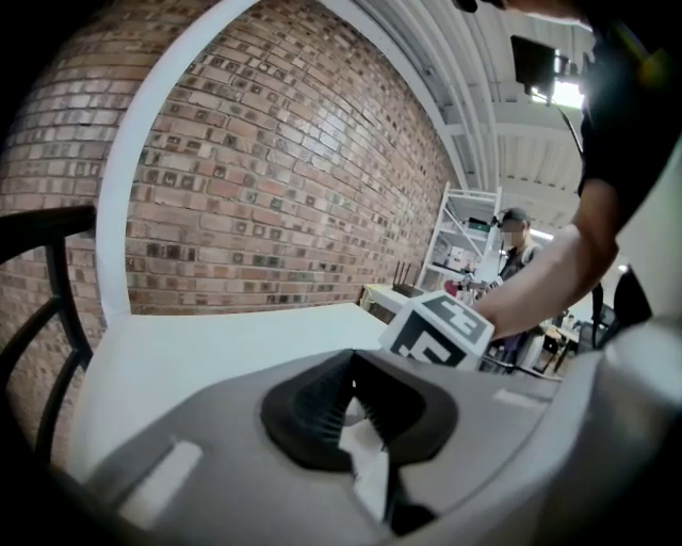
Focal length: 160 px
| distant one of pixel (x=490, y=234), pixel (x=292, y=282) | pixel (x=490, y=234) |
| the red brick wall located at (x=289, y=182) z-depth (inches) | 23.9 |
| d_depth(pixel (x=263, y=249), pixel (x=217, y=343)) (inches) | 14.3 |
| range to pixel (x=461, y=247) (inches) | 75.4 |
| pixel (x=481, y=214) range from camera (inches) | 58.8 |
